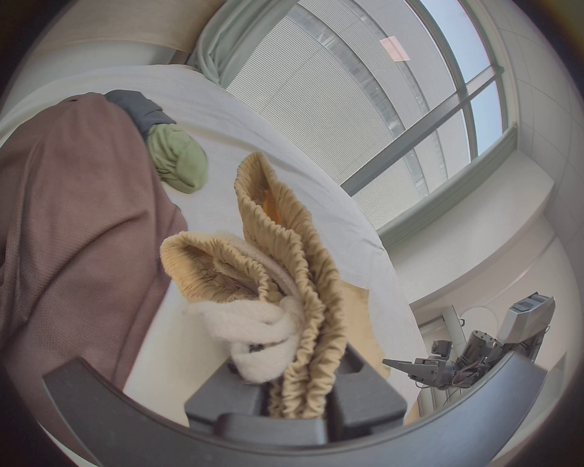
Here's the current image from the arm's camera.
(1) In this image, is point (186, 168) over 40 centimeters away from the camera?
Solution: No.
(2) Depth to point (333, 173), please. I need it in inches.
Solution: Its depth is about 53.6 inches.
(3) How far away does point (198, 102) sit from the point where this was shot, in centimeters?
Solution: That's 37.1 centimeters.
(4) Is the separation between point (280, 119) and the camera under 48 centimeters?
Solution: No.
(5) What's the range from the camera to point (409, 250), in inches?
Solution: Roughly 66.1 inches.
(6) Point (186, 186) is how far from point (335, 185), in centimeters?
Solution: They're about 107.2 centimeters apart.
